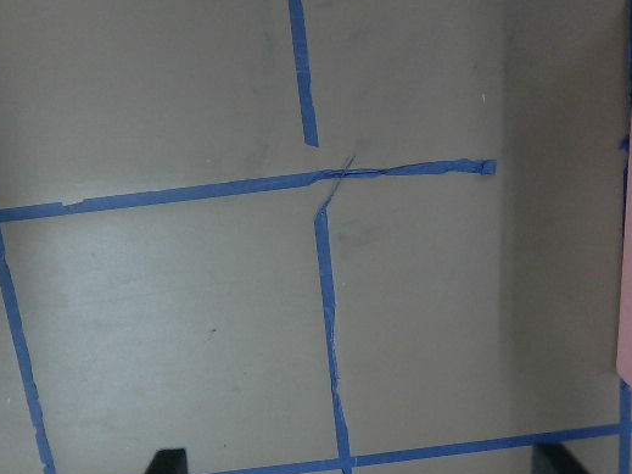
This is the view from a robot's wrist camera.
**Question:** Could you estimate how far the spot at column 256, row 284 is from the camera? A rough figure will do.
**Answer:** 433 mm

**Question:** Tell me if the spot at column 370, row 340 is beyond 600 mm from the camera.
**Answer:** no

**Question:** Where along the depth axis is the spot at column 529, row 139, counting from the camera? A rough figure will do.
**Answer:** 419 mm

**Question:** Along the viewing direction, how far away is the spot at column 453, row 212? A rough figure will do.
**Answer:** 427 mm

